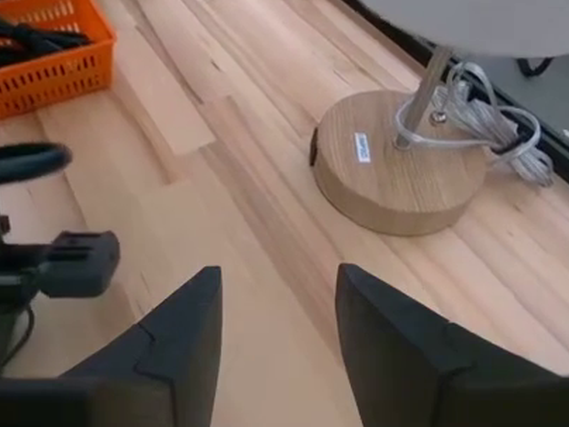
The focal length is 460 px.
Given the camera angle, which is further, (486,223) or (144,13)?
(144,13)

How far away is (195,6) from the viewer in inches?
21.28

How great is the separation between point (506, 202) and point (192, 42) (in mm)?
354

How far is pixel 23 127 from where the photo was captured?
1.300 feet

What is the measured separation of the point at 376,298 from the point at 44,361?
0.272m

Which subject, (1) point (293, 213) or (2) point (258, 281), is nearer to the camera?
(2) point (258, 281)

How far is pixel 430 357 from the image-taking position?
0.222 feet

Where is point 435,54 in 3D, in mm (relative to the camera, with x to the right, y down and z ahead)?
(103, -110, 323)

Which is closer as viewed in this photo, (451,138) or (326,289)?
(326,289)

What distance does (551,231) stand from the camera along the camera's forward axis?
1.302 feet

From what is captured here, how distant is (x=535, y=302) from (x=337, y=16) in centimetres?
38.5

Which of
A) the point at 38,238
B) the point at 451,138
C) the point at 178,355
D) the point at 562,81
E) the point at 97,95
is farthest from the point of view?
the point at 562,81

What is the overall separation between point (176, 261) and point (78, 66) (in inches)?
8.32

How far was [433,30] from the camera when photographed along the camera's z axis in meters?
0.231

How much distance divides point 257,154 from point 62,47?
208mm

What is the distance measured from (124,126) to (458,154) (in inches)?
11.56

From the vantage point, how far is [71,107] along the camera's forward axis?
418 millimetres

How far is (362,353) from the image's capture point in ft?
0.299

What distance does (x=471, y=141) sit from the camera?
1.275 ft

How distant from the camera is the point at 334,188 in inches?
14.64

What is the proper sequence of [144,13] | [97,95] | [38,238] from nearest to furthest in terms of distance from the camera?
[38,238] < [97,95] < [144,13]

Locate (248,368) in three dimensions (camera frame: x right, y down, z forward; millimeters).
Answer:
(-24, 101, 299)

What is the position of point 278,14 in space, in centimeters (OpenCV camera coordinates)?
(-0.9, -23.9, 54.5)
